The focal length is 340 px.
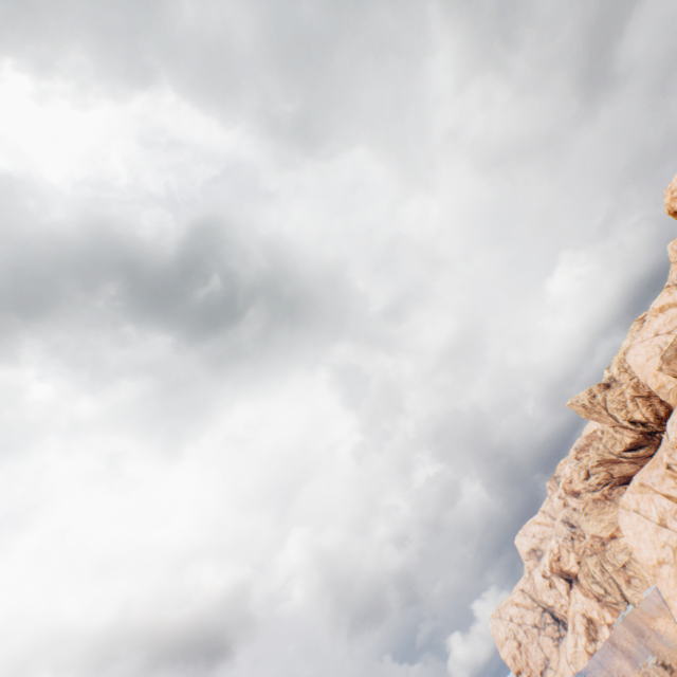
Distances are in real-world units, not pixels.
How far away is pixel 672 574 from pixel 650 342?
26.5 metres

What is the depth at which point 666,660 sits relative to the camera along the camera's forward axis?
64812 mm

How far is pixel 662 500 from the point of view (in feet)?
122

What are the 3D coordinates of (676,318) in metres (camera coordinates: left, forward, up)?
(-41.25, 41.31, 2.39)

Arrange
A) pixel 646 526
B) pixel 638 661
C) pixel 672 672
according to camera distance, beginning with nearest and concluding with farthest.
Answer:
pixel 646 526 → pixel 672 672 → pixel 638 661

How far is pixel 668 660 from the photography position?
64.4m

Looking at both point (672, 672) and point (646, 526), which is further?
point (672, 672)

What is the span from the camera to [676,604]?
36.2 meters

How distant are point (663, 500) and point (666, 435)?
8853mm

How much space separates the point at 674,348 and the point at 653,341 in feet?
42.1

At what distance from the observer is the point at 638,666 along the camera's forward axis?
74375 millimetres

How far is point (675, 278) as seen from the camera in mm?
42156

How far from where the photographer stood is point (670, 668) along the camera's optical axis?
6178 cm

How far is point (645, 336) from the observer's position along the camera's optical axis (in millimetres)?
45250

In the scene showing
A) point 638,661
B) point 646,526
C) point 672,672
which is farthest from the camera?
point 638,661

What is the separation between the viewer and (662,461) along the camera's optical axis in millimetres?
35438

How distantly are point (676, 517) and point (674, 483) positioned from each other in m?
4.87

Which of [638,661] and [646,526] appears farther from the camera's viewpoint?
[638,661]

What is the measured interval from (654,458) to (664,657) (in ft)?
207

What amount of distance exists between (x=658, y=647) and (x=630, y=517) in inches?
2457

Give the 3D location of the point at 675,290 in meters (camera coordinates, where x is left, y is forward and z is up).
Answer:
(-41.71, 41.91, 5.96)

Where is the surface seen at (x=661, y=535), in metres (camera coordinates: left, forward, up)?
(-36.07, 37.78, -22.02)
